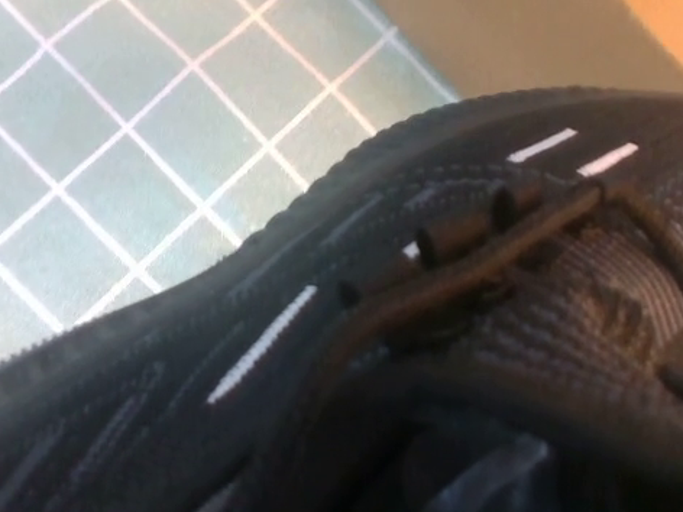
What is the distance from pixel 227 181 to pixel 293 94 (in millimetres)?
58

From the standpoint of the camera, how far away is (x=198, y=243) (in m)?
0.420

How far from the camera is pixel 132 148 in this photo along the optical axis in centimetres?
42.5

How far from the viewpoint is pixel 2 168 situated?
0.409m

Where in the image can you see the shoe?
[288,385]

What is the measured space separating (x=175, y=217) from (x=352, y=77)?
11.8cm

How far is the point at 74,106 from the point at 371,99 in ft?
0.486

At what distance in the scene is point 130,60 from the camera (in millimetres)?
437

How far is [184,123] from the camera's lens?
0.434 m

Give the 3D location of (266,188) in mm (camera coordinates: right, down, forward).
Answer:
(-37, -33, 434)

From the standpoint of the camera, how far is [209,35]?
44.9 centimetres

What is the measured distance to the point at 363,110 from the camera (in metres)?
0.453

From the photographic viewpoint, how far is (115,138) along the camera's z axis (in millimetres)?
425

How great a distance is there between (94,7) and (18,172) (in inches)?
3.72

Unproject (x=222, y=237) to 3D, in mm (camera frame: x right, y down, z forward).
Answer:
(-58, -9, 423)
